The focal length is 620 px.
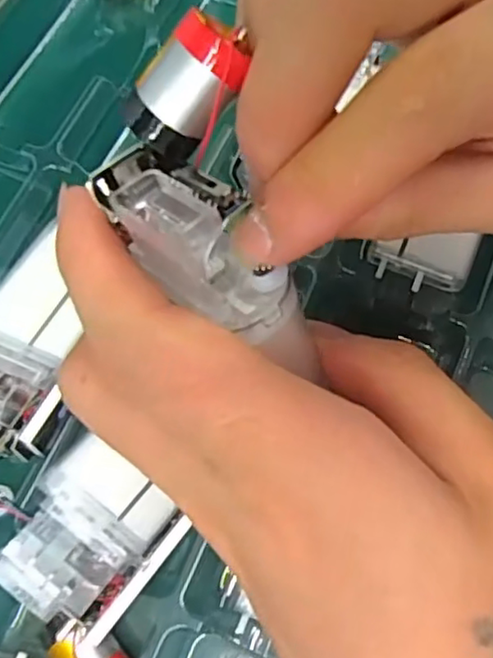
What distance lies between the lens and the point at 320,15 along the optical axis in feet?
0.325

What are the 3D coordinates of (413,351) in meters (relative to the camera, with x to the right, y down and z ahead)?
(0.041, 0.005, 0.144)

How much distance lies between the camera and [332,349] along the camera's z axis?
150 millimetres

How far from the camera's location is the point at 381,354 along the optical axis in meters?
0.143

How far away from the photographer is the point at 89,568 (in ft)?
0.625

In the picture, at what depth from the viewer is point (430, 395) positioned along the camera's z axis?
13.4 centimetres

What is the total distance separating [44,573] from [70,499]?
0.020 metres

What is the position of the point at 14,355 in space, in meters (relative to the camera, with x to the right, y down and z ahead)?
(-0.072, 0.007, 0.211)

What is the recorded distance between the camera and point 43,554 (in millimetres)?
189

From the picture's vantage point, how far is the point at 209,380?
0.117 metres

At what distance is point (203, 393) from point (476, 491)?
56 millimetres

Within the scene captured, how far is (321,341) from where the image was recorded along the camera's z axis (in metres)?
0.152

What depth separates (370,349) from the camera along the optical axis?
0.475 feet

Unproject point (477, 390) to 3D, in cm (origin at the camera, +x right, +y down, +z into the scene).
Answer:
(8.6, 2.1, 21.9)
